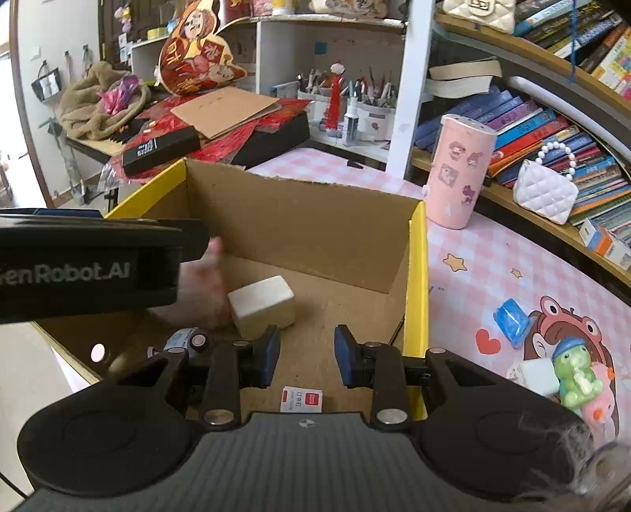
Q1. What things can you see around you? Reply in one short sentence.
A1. I see an open cardboard box with small items in it, a pink tumbler, a frog figurine, a checked tablecloth, and shelves of books.

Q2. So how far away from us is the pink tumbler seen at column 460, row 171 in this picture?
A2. 35.5 cm.

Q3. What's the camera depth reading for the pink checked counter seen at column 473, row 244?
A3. 39.2 cm.

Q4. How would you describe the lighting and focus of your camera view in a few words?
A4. Well lit and mostly sharp

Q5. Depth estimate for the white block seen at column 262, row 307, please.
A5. 23.6 cm.

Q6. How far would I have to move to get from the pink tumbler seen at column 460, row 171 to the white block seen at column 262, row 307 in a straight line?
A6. 32.1 cm.

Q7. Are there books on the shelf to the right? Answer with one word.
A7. Yes

